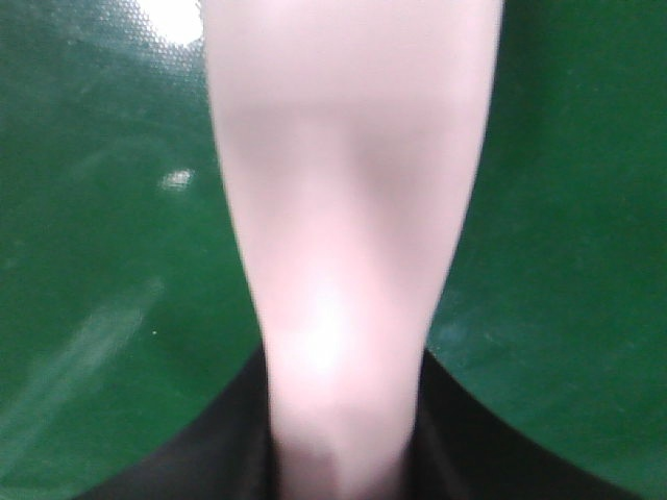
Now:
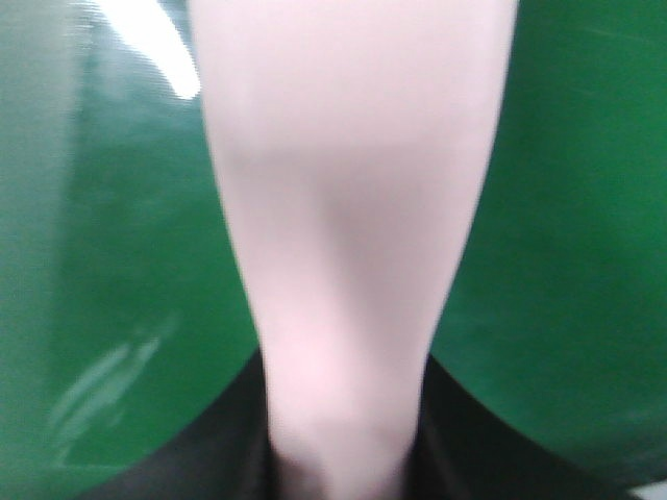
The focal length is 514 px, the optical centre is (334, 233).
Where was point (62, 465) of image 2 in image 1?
out of view
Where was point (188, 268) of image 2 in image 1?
[35, 237]
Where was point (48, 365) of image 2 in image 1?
out of view
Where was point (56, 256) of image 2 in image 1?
out of view
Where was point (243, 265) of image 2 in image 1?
moved
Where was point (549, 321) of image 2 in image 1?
[609, 334]
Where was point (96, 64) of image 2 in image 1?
out of view
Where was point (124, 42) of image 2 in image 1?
out of view
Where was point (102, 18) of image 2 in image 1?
out of view
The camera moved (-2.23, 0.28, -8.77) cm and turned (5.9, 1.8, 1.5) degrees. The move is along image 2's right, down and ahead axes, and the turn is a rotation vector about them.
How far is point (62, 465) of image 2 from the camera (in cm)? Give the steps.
In image 1: out of view, so can't triangulate
Depth by eye: about 25.2 cm
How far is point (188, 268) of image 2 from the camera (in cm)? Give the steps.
In image 1: (35, 237)
Lens distortion: small
Corrected for the turn = (35, 237) rotated by (-5.9, -1.8, -1.5) degrees = (12, 299)
Disparity in x = 12 - 188 = -176 px
Pixels from centre = 12 - 334 = -322 px
Depth = (focal length * move right - pixels from centre * move ahead) / disparity = (514 * (-2.23) - (-322) * (-8.77)) / (-176) = (-1146.22 - 2823.94) / (-176) = -3970.16 / (-176) = 22.6 cm
